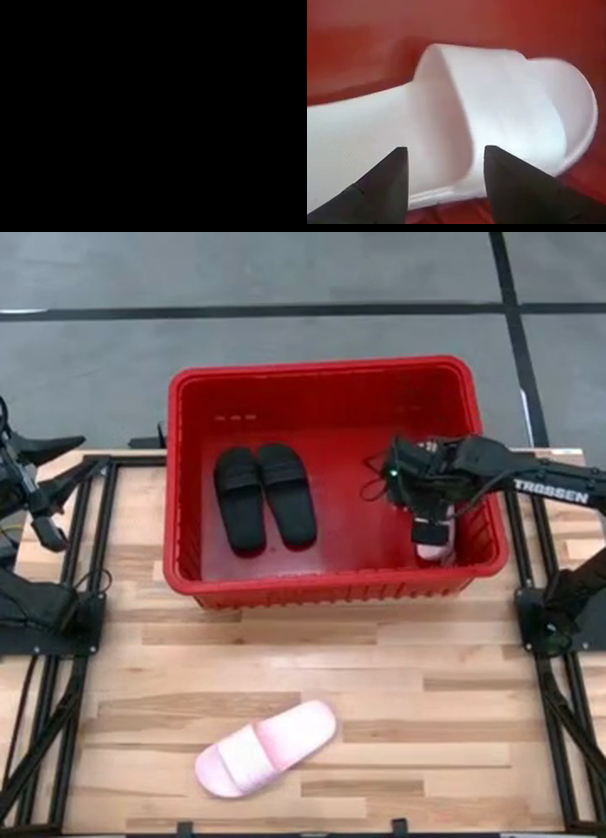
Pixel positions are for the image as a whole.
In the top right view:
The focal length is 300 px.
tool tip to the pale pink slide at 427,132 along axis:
93 millimetres.
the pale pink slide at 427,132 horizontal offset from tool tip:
Left 5 millimetres.
